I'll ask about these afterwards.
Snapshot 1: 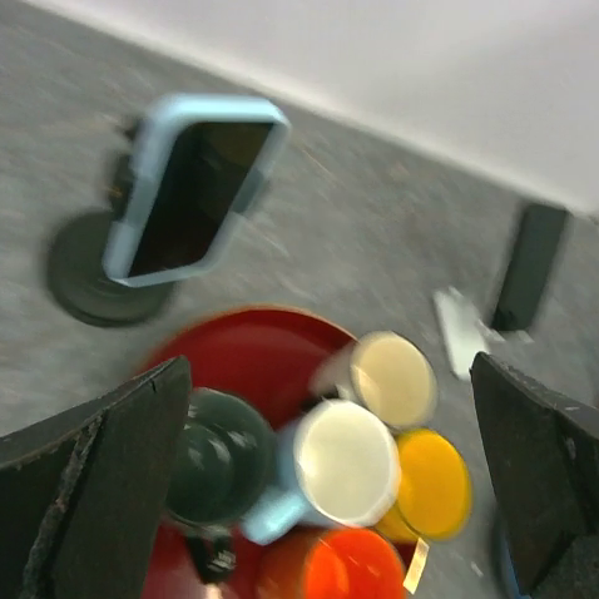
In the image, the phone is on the left.
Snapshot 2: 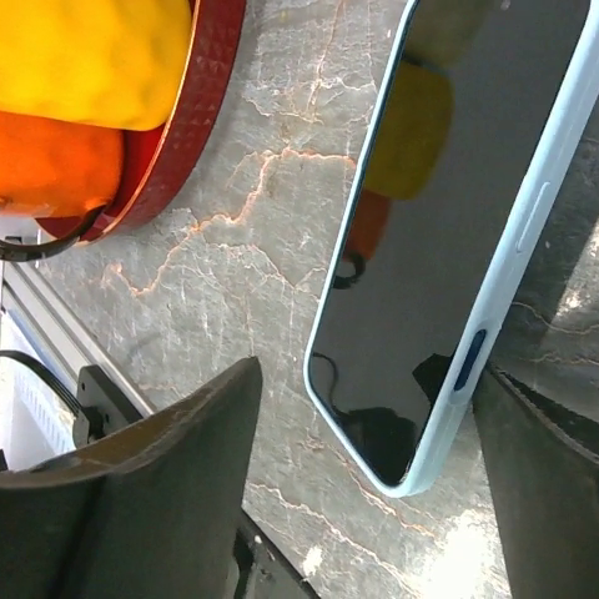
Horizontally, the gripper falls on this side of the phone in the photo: left
